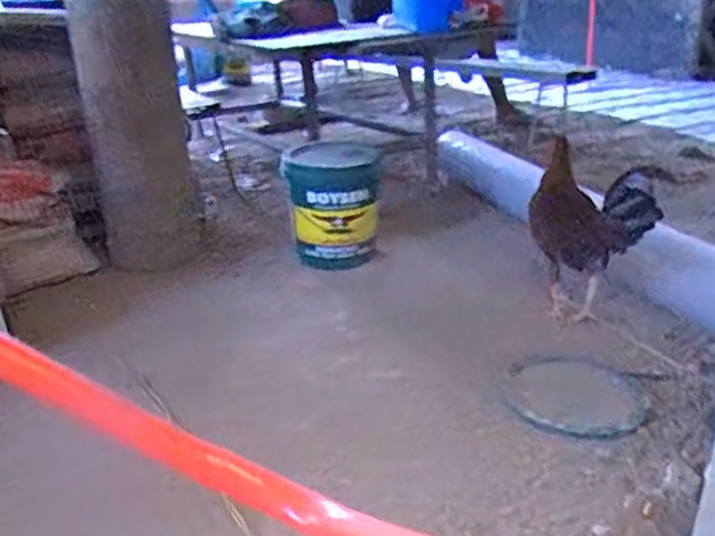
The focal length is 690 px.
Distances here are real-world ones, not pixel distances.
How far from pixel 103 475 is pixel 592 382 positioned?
986 mm

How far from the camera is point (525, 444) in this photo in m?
1.29

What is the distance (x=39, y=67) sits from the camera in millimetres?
2064

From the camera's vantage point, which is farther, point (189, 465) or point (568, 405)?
point (568, 405)

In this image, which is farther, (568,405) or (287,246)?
(287,246)

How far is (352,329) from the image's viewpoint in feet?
5.45

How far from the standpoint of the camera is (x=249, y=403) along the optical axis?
1462mm

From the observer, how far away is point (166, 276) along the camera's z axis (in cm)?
225.1

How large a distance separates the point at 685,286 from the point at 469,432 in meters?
0.80

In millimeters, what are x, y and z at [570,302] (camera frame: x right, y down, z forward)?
(551, 90, 1774)

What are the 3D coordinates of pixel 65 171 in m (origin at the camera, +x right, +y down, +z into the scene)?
(-0.872, -0.290, 2.051)

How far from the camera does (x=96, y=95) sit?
6.333 ft

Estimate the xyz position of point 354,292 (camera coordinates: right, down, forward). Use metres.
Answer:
(-0.007, 0.065, 1.791)

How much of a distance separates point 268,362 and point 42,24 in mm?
1448

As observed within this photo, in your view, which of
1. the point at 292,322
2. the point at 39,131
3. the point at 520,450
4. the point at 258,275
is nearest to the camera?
the point at 520,450

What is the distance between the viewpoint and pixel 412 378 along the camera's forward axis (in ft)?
4.89

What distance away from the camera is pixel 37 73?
2056 mm

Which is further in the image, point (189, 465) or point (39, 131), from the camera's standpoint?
point (39, 131)

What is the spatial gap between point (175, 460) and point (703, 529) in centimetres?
45.4

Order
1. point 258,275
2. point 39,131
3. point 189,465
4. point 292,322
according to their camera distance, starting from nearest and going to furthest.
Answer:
point 189,465, point 292,322, point 258,275, point 39,131

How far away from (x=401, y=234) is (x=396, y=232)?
0.02 m

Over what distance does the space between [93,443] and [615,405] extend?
1.04 metres

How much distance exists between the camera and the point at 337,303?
5.785ft
